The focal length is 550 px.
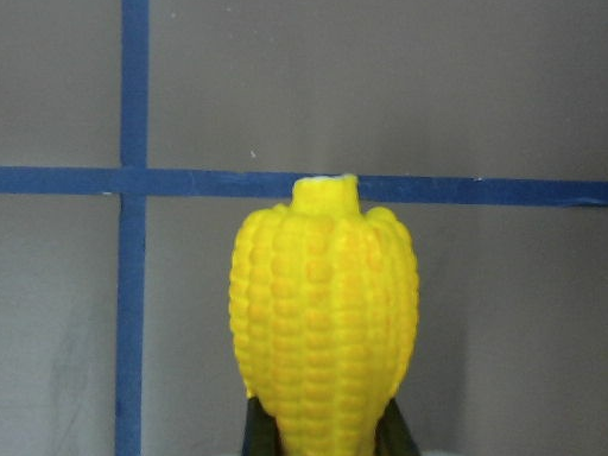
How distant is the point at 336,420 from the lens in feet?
0.423

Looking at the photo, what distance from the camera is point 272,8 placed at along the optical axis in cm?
20.1

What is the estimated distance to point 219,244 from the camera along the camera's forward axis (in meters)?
0.204

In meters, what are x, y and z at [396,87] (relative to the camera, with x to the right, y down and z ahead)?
(0.034, -0.052, 0.204)

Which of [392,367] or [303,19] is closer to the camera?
[392,367]

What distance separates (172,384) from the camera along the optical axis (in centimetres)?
20.6

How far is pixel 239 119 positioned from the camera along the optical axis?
0.202 metres

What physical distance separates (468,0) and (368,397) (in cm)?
15.0

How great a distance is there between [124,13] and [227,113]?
5.2cm

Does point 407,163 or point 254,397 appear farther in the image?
point 407,163

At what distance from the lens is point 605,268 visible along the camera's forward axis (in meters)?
0.210

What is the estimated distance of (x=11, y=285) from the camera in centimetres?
20.2

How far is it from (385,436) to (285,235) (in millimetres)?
53

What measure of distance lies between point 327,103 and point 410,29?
0.041 m

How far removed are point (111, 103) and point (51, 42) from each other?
3.1 centimetres

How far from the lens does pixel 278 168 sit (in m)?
0.204

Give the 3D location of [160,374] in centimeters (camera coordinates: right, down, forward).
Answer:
(-5.4, 5.5, 20.5)

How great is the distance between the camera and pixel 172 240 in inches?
8.01

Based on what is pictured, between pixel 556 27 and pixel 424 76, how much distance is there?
5.1cm

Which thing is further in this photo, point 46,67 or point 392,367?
point 46,67

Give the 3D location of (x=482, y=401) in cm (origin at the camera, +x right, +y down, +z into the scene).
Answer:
(6.7, 6.6, 21.1)
